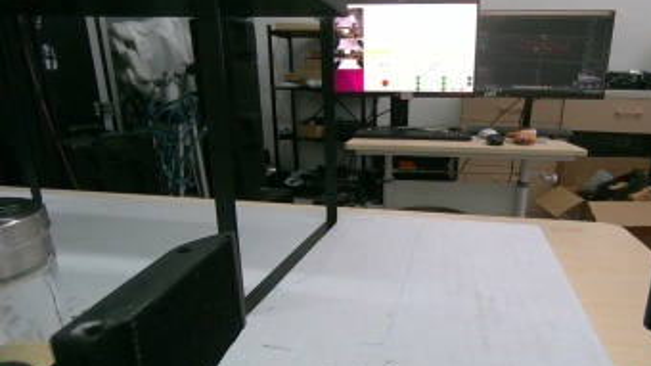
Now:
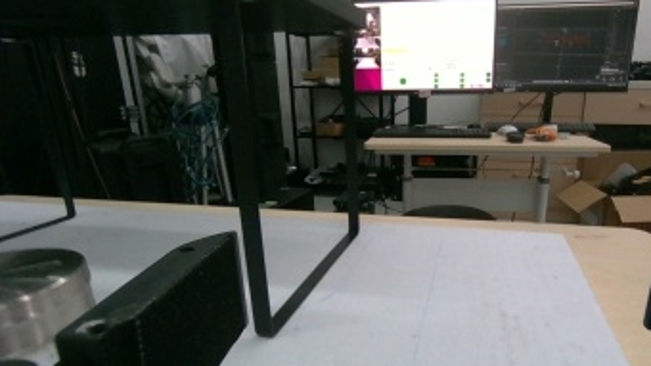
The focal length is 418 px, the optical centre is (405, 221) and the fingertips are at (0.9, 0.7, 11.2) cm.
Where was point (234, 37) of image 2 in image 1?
[211, 20]
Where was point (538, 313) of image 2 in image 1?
[514, 295]
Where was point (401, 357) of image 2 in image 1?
[375, 334]
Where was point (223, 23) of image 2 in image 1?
[200, 4]
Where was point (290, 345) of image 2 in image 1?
[262, 323]
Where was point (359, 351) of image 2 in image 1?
[333, 328]
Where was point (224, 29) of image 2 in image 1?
[202, 11]
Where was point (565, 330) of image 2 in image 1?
[539, 310]
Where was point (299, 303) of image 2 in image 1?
[274, 285]
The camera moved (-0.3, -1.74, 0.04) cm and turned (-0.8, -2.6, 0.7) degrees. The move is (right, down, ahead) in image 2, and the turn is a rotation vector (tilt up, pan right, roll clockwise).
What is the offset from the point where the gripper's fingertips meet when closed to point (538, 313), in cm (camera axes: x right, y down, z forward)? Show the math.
Same point in image 1: (514, 295)
Lens distortion: small
Corrected for the turn = (514, 295) rotated by (0.8, 2.6, -0.7) degrees = (535, 288)
Disparity in y = 288 − 313 = -25 px
Pixels from centre = 288 − 221 = 67 px
Depth = (focal length × move down − pixels from centre × move ahead) / disparity = (418 × (-1.74) − 67 × 0.04) / (-25) = (-727.32 − 2.68) / (-25) = -730 / (-25) = 29.2 cm
Right of the camera = (x − centre x) × depth / focal length = (538 − 405) × 29.2 / 418 = 9.3 cm
Down from the camera = (y − centre y) × depth / focal length = (313 − 221) × 29.2 / 418 = 6.4 cm
Offset = (right, down, depth) − fingertips = (9.3, 6.4, 29.2) − (0.9, 0.7, 11.2) = (8.4, 5.7, 18.0) cm
Between the fingers? no
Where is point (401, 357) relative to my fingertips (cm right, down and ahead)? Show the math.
Same point in image 1: (375, 334)
Lens distortion: small
Corrected for the turn = (375, 334) rotated by (0.8, 2.6, -0.7) degrees = (395, 328)
Disparity in y = 328 − 357 = -29 px
Pixels from centre = 328 − 221 = 107 px
Depth = (focal length × move down − pixels from centre × move ahead) / disparity = (418 × (-1.74) − 107 × 0.04) / (-29) = (-727.32 − 4.28) / (-29) = -731.6 / (-29) = 25.2 cm
Right of the camera = (x − centre x) × depth / focal length = (401 − 405) × 25.2 / 418 = -0.2 cm
Down from the camera = (y − centre y) × depth / focal length = (357 − 221) × 25.2 / 418 = 8.2 cm
Offset = (right, down, depth) − fingertips = (-0.2, 8.2, 25.2) − (0.9, 0.7, 11.2) = (-1.1, 7.5, 14.0) cm
Between the fingers? no
